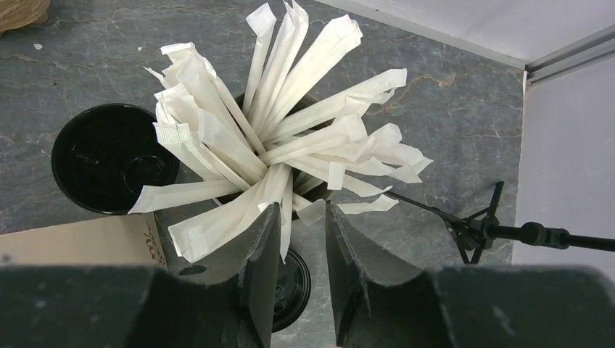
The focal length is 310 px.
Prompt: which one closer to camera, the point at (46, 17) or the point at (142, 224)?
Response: point at (142, 224)

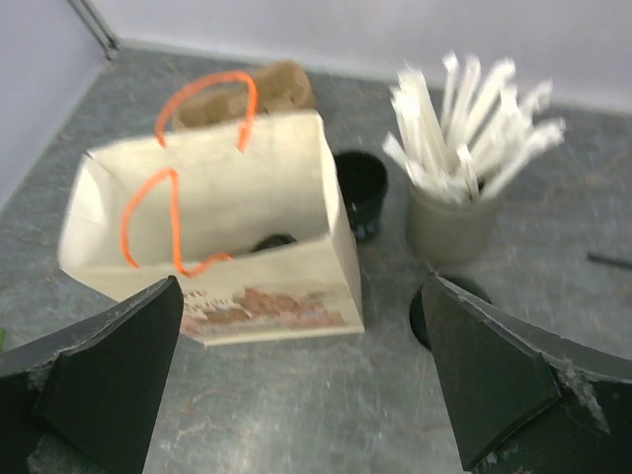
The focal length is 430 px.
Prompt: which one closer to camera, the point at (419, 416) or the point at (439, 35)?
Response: point at (419, 416)

